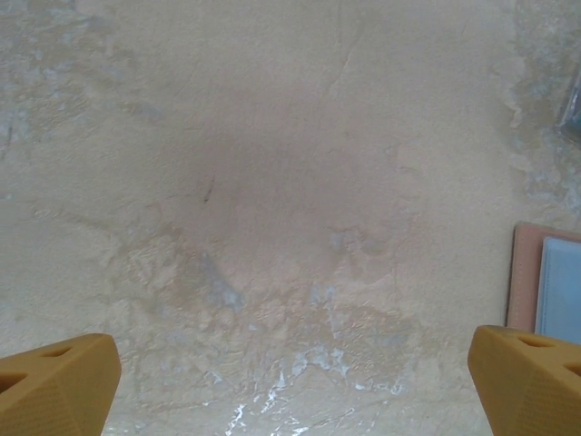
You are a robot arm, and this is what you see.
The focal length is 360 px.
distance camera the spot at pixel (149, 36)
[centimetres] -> The depth is 19.1cm.
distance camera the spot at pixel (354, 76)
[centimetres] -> The depth is 20.8cm.
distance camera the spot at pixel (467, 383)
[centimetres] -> The depth is 19.5cm.
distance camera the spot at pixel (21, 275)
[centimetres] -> The depth is 16.6cm.
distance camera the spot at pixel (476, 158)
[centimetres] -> The depth is 21.5cm.
